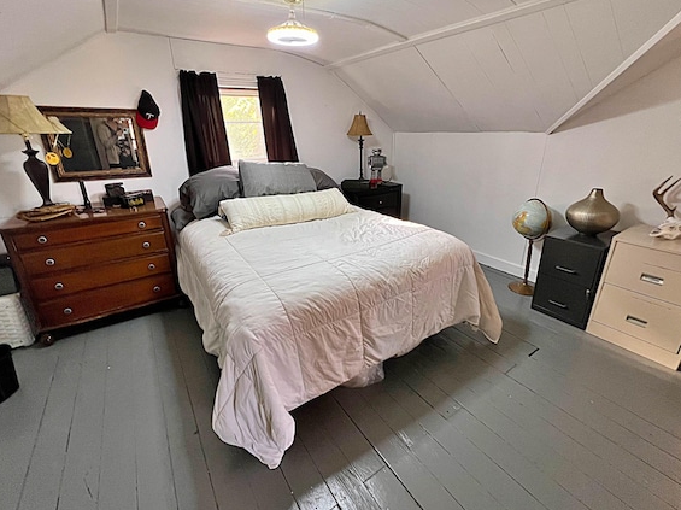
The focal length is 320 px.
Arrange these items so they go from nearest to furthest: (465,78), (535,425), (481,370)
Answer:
1. (535,425)
2. (481,370)
3. (465,78)

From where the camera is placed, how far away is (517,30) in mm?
1857

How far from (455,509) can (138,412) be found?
154cm

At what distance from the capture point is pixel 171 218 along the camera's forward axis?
8.70ft

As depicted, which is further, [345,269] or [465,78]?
[465,78]

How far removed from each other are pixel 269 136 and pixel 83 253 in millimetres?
1779

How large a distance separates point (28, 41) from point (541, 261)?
3413mm

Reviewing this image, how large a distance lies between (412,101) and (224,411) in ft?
9.95

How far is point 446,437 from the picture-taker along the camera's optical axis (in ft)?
5.12

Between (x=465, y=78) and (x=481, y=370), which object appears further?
(x=465, y=78)

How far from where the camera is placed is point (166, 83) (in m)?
2.59

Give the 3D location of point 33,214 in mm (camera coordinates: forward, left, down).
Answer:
(2079, 1980, -269)

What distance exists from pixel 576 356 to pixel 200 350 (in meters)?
2.40

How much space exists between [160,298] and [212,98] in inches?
67.7

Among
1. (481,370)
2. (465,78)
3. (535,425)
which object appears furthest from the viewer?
(465,78)

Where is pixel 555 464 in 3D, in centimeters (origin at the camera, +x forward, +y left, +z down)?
(143, -92, 90)

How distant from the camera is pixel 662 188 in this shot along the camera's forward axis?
2.11 meters

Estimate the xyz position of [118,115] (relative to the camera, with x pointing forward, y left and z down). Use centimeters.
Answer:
(245, 171, -108)

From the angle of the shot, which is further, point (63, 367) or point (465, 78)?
point (465, 78)

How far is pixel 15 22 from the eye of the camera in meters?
1.36

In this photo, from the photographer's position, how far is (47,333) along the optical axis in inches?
85.4

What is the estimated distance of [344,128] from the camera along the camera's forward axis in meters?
3.56

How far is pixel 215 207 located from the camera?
248 centimetres
